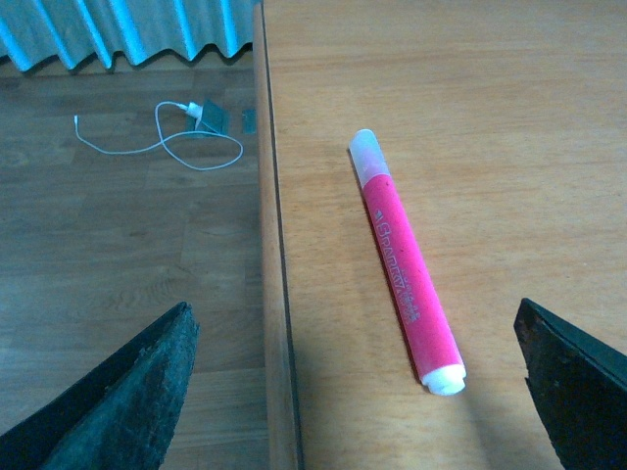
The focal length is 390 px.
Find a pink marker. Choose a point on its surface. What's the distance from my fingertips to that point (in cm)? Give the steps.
Where the fingertips would meet: at (353, 311), depth: about 10.2 cm
Pink marker: at (407, 268), depth: about 15.7 cm
Forward = object depth - fingertip depth = 15.7 - 10.2 = 5.5 cm
Right of the fingertips: about 2.7 cm
Down from the fingertips: about -0.7 cm
Total distance = sqrt(forward^2 + right^2 + down^2) = sqrt(5.5^2 + 2.7^2 + (-0.7)^2) = 6.2 cm
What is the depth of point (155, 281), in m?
0.786
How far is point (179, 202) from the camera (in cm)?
91.7
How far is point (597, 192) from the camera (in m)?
0.205
